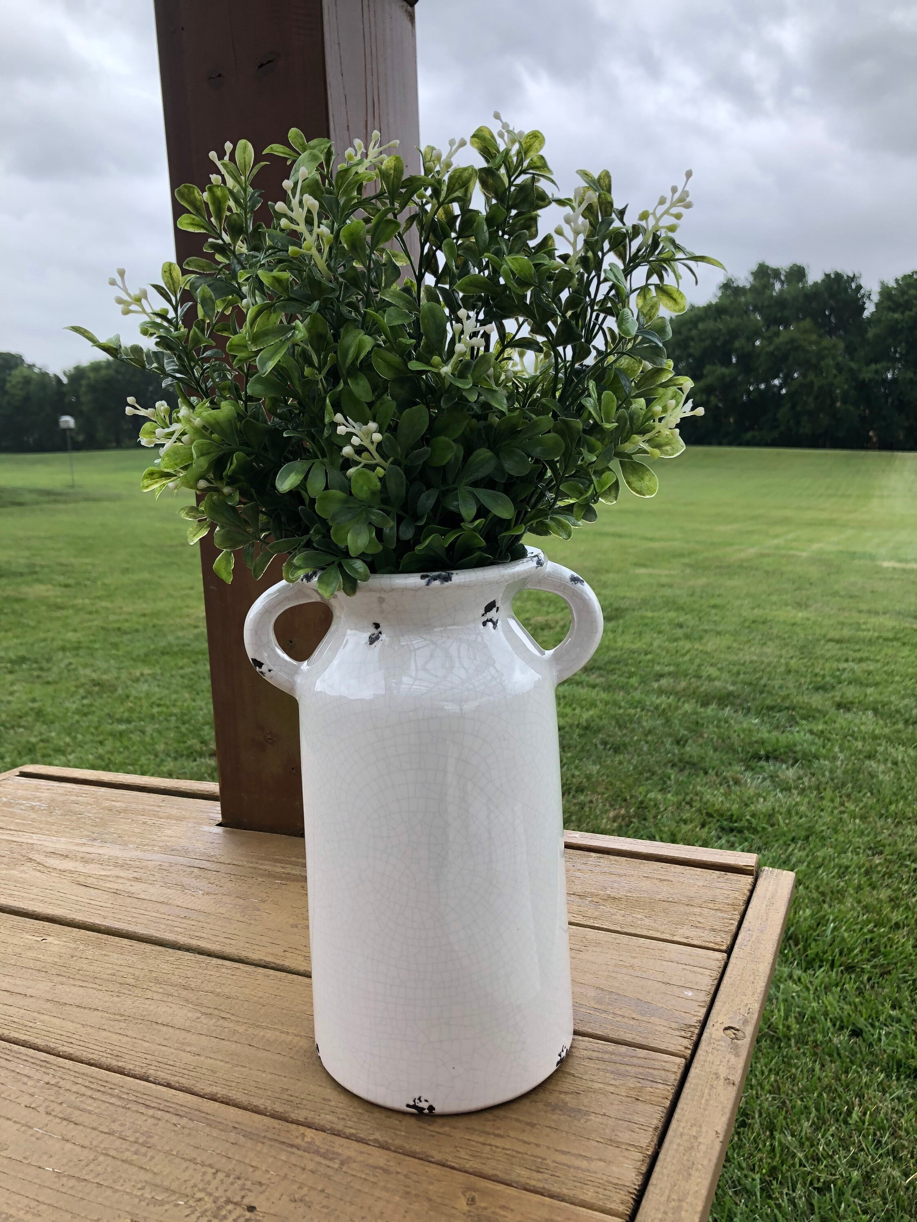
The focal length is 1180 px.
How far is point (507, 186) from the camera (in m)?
0.556
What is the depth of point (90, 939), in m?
0.747
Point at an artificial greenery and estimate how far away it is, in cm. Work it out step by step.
Pixel: (406, 360)
Opposite edges: (127, 408), (680, 311)
Size in pixels = √((680 − 127)² + (408 − 311)²) = 561 px
Physical size ≈ 25.7 cm
Distance = focal length × physical size ÷ size in pixels = 1180 × 25.7 ÷ 561 = 54.1 cm
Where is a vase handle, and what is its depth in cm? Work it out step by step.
Pixel: (578, 617)
Opposite edges: (560, 565), (580, 667)
Size in pixels = √((580 − 560)² + (667 − 565)²) = 104 px
Physical size ≈ 5.4 cm
Distance = focal length × physical size ÷ size in pixels = 1180 × 5.4 ÷ 104 = 61.3 cm
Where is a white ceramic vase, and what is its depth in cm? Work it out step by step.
Pixel: (435, 829)
Opposite edges: (426, 574), (440, 1112)
Size in pixels = √((440 − 426)² + (1112 − 574)²) = 538 px
Physical size ≈ 25.6 cm
Distance = focal length × physical size ÷ size in pixels = 1180 × 25.6 ÷ 538 = 56.1 cm
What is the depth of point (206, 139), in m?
0.867
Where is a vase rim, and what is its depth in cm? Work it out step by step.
Pixel: (449, 574)
Opposite edges: (300, 579), (544, 562)
Size in pixels = √((544 − 300)² + (579 − 562)²) = 245 px
Physical size ≈ 11.3 cm
Distance = focal length × physical size ÷ size in pixels = 1180 × 11.3 ÷ 245 = 54.4 cm
